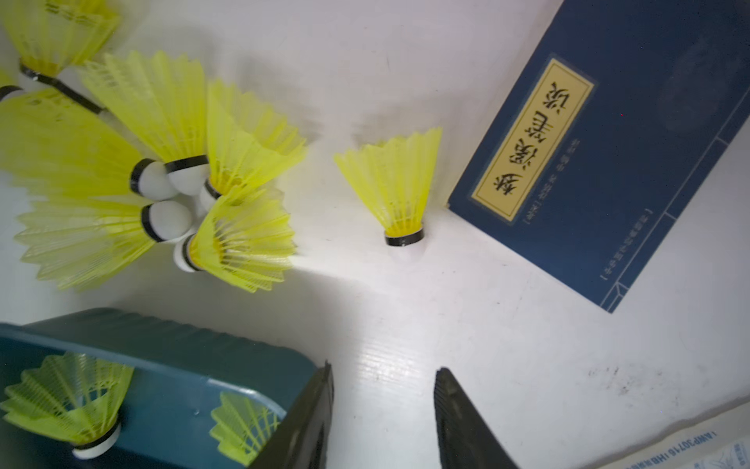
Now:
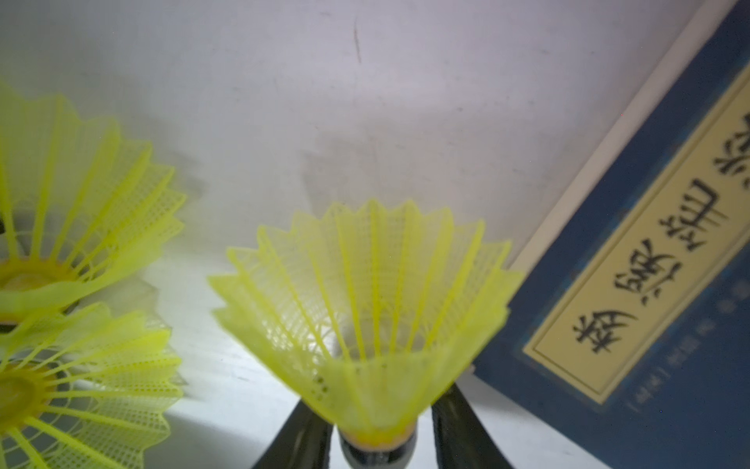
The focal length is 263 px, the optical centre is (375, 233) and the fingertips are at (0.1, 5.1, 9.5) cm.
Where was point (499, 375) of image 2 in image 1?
[462, 210]
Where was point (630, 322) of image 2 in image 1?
[519, 178]
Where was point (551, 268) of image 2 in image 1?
[480, 155]
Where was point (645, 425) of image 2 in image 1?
[533, 231]
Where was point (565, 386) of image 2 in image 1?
[493, 213]
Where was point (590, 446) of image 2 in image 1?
[507, 243]
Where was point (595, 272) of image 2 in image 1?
[500, 156]
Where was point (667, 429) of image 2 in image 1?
[544, 232]
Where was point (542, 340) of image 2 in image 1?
[480, 190]
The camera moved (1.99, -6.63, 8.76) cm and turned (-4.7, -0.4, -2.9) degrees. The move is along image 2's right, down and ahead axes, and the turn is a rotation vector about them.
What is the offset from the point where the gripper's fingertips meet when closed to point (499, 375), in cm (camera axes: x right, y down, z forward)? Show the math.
In image 1: (462, 210)
Lens distortion: small
Without the rotation = (462, 210) rotated by (4.7, 0.4, 2.9) degrees = (467, 193)
Parallax in y = 193 − 375 = -182 px
Pixels from centre = 193 − 233 = -40 px
Depth = (focal length × move down − pixels from centre × move ahead) ÷ parallax = (263 × (-6.63) − (-40) × 8.76) ÷ (-182) = (-1743.69 − (-350.4)) ÷ (-182) = -1393.29 ÷ (-182) = 7.7 cm
Right of the camera ≈ 3.6 cm
Down from the camera ≈ 3.9 cm
Offset = (right, down, depth) − fingertips = (3.6, 3.9, 7.7) − (0.1, 5.1, 9.5) = (3.5, -1.2, -1.8) cm
Is that point where the fingertips would close? no
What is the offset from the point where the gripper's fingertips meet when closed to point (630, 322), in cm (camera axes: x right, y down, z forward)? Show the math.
In image 1: (519, 178)
Lens distortion: small, but non-square pixels can throw off triangulation
Depth by eye ≈ 7.8 cm
Right of the camera = (x − centre x) × depth ÷ focal length = (630 − 375) × 7.8 ÷ 263 = 7.6 cm
Down from the camera = (y − centre y) × depth ÷ focal length = (322 − 233) × 7.8 ÷ 263 = 2.6 cm
Offset = (right, down, depth) − fingertips = (7.6, 2.6, 7.8) − (0.1, 5.1, 9.5) = (7.5, -2.5, -1.7) cm
Is that point where the fingertips would close? no
